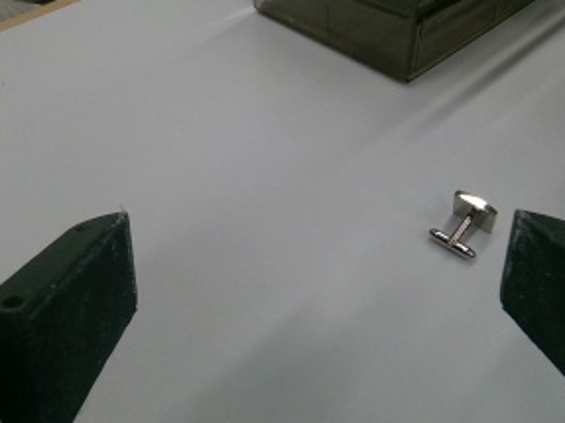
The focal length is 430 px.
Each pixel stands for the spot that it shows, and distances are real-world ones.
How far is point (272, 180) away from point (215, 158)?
32 mm

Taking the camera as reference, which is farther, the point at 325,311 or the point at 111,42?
the point at 111,42

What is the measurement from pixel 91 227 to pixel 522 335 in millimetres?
132

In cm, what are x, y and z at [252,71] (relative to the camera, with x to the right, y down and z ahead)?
(-1.7, -8.2, 24.8)

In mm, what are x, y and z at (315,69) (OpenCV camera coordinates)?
(19, -81, 243)

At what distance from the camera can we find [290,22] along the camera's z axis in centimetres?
27.2

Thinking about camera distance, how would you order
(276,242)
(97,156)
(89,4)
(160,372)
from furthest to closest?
(89,4) > (97,156) > (276,242) > (160,372)

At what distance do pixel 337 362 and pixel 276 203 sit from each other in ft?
0.235

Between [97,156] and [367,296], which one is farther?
[97,156]

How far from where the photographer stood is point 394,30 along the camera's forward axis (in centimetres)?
21.1

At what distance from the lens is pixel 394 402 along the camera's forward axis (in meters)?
0.128

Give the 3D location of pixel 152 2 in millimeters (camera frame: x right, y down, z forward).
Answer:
(-99, -159, 320)

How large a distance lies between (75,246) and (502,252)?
0.472ft

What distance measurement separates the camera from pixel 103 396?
0.136 meters

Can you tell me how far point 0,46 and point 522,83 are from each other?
1.115ft

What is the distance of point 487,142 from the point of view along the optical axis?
0.641 feet

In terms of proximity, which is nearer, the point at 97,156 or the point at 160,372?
the point at 160,372

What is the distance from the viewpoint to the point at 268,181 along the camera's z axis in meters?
0.190

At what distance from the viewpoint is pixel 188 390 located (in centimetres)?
13.5

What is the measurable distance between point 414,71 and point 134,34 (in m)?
0.190

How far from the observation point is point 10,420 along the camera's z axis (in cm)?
6.3

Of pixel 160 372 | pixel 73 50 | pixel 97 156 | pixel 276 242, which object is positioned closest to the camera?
pixel 160 372

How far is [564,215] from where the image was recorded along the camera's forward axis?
0.166 meters
